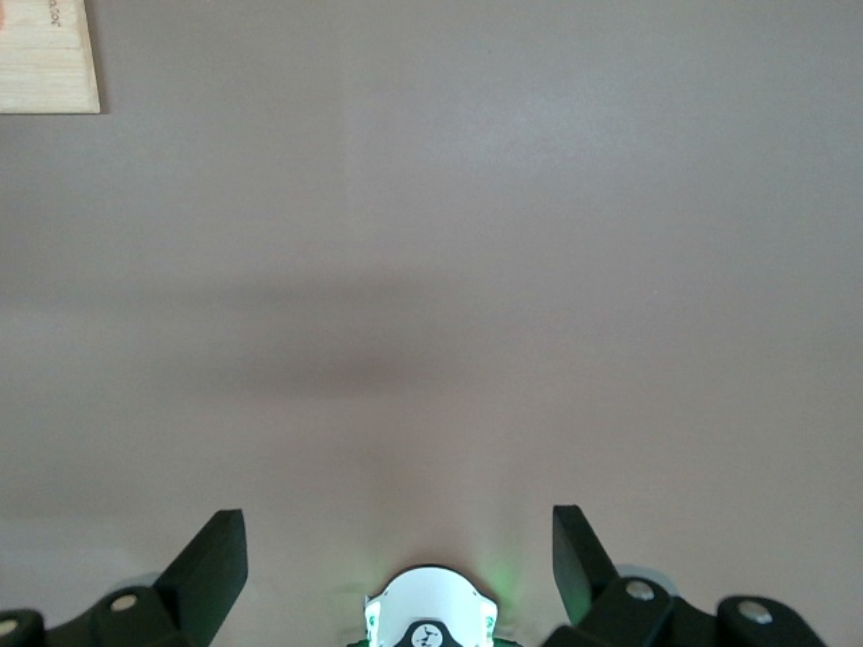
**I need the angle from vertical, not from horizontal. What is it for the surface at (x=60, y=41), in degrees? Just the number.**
89

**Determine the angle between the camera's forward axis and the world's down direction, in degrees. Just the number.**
14

